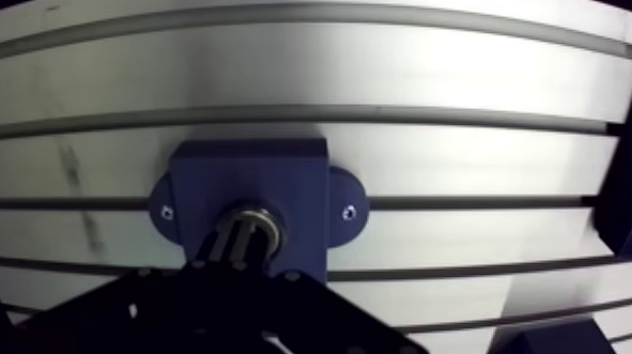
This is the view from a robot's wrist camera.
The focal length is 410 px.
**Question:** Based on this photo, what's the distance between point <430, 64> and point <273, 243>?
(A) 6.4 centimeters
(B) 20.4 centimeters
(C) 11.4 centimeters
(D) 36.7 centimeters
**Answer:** C

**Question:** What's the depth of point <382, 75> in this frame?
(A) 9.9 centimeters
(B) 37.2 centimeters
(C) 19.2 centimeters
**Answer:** C

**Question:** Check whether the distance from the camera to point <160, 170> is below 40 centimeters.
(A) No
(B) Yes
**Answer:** B

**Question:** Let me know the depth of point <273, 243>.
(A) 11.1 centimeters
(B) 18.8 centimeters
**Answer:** B

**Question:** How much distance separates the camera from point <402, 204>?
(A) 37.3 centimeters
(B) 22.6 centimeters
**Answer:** B

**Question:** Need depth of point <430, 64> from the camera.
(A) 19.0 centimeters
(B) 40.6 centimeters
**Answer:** A

